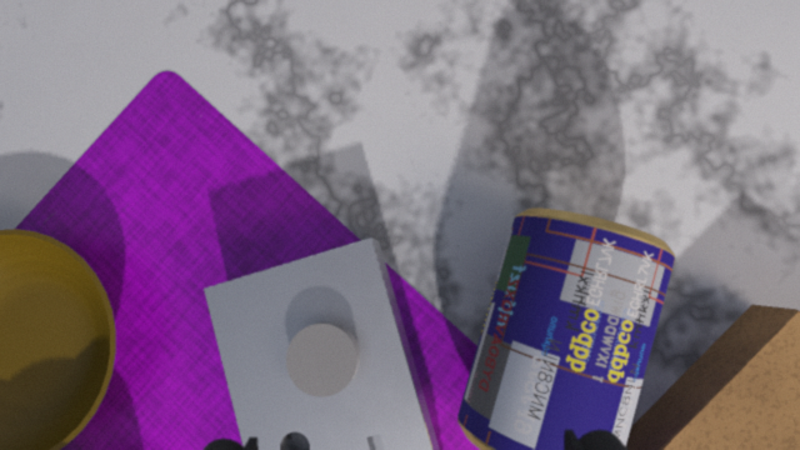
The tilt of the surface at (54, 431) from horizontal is 48 degrees.
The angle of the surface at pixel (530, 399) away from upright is 67 degrees.
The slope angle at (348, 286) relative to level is 0 degrees.
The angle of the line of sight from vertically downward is 7 degrees.
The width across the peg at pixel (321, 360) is 3 centimetres.
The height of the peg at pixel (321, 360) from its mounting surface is 1 centimetre.
